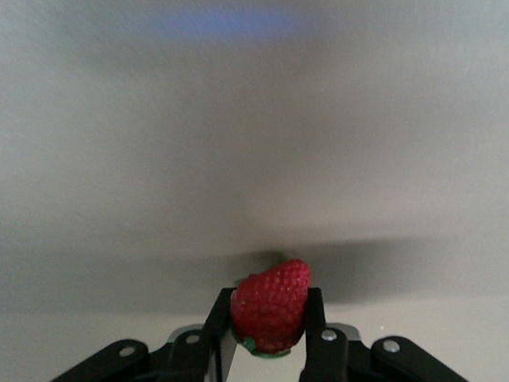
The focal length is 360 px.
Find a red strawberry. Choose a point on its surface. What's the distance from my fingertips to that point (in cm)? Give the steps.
Where the fingertips would meet: pixel (270, 307), depth ~ 16.4 cm
Red strawberry: pixel (268, 300), depth ~ 13.6 cm
Forward = object depth - fingertip depth = 13.6 - 16.4 = -2.8 cm
Right of the fingertips ~ 0.1 cm
Down from the fingertips ~ -1.3 cm
Total distance = sqrt(forward**2 + right**2 + down**2) = sqrt((-2.8)**2 + 0.1**2 + (-1.3)**2) = 3.1 cm
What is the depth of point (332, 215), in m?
0.140
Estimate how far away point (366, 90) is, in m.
0.115
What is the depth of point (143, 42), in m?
0.108
